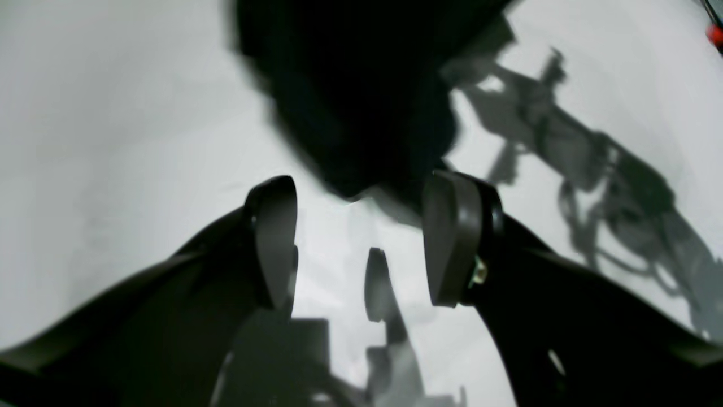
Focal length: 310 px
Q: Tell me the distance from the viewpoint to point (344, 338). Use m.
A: 0.168 meters
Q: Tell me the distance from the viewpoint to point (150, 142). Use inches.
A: 7.0 inches
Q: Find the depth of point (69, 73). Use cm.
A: 18.1 centimeters
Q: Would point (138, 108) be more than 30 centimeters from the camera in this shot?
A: No
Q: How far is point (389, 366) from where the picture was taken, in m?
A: 0.168 meters
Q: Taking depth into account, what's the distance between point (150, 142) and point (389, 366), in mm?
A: 187 millimeters
